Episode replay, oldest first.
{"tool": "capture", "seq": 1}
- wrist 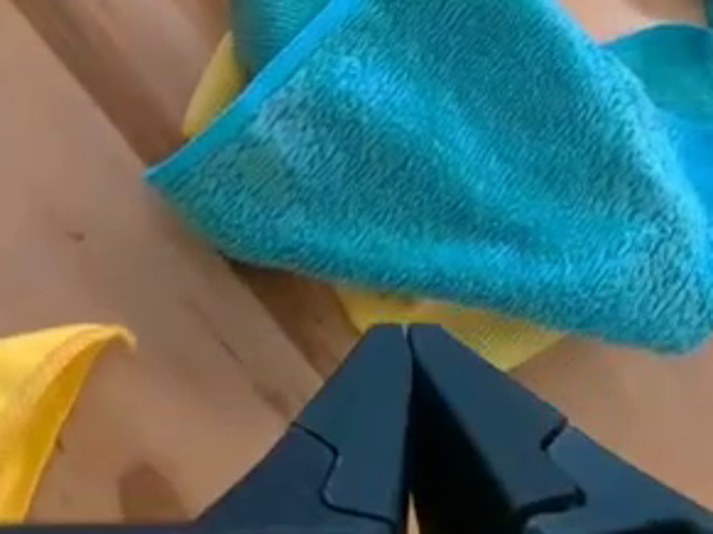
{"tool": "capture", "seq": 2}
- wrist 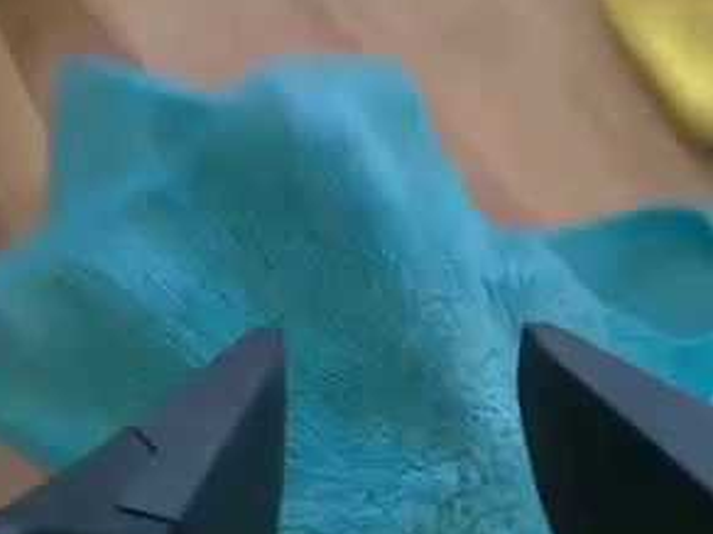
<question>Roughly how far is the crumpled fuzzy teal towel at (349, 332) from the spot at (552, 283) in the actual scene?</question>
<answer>~6.7 cm</answer>
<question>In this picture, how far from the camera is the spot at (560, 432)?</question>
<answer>~9.2 cm</answer>
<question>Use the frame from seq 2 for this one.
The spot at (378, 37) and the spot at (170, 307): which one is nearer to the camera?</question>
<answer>the spot at (170, 307)</answer>
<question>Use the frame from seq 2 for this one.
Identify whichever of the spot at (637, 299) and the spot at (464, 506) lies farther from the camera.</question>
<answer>the spot at (637, 299)</answer>
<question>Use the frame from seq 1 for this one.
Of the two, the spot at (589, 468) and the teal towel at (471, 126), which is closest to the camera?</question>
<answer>the spot at (589, 468)</answer>
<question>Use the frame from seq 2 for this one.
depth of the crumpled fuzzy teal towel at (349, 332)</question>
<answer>~20.4 cm</answer>
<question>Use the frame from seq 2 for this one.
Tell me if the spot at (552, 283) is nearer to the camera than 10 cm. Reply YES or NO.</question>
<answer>NO</answer>
